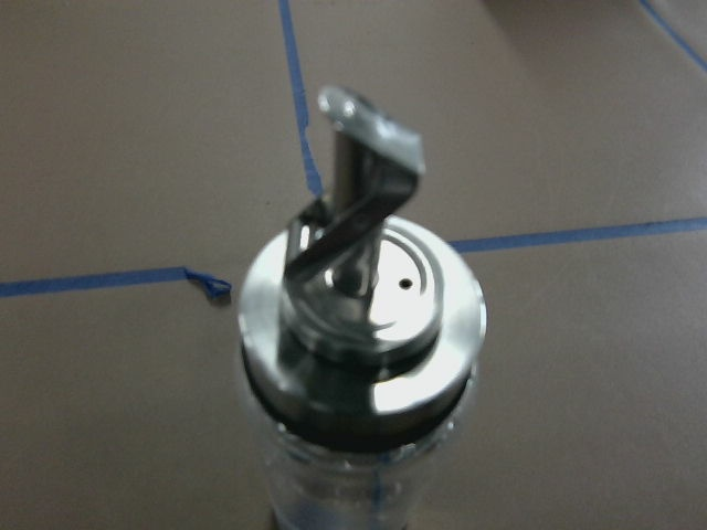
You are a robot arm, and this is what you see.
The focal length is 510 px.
How much more distant from the viewpoint is the spot at (x=475, y=78) than the spot at (x=263, y=500)? Round it. Tell me briefly. Answer: The spot at (x=475, y=78) is farther by 22 centimeters.
What's the distance between the spot at (x=295, y=248) and the spot at (x=396, y=80)? Round it. Tell me briefly. Answer: They're about 36 centimeters apart.
The spot at (x=475, y=78) to the spot at (x=509, y=51), how far? Round it. Tell me briefly. Answer: I'd say 7 centimeters.
In this picture, how far from the camera is the spot at (x=295, y=248)? Round it. Tell me briefly. Answer: Roughly 12 centimeters.
